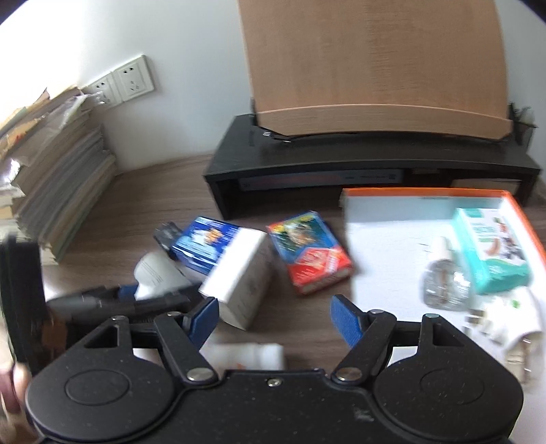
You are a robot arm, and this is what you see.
**Going by depth from the camera, is point (128,211) the nearer one relative to point (474,222)? Yes or no?**
no

**quick q: point (292,147) under 400 millimetres from the cam? Yes or no?**
yes

**How much distance separates the camera from point (445,217) (millimetres)? Tell me briefly.**
Close to 263 millimetres.

**Could you estimate how far point (382,268) is from the camera (millimetres)? Tell me briefly.**
Around 245 millimetres.

**How far is point (219,158) from me, looking through this camera (millimetres)? Tell me briefly.**
Depth: 306 millimetres.

**What is the distance between the camera and point (247,53) (millimetres)? Tell me briefly.**
Close to 253 millimetres.

